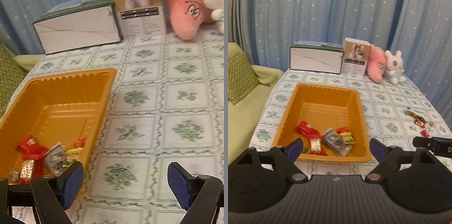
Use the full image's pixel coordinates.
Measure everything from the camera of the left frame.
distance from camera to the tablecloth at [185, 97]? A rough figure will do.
around 41 centimetres
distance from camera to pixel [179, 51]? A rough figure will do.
around 53 centimetres
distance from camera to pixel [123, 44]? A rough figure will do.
around 64 centimetres
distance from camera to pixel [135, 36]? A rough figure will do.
around 65 centimetres
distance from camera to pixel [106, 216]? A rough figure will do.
around 28 centimetres
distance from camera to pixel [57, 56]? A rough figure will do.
around 70 centimetres
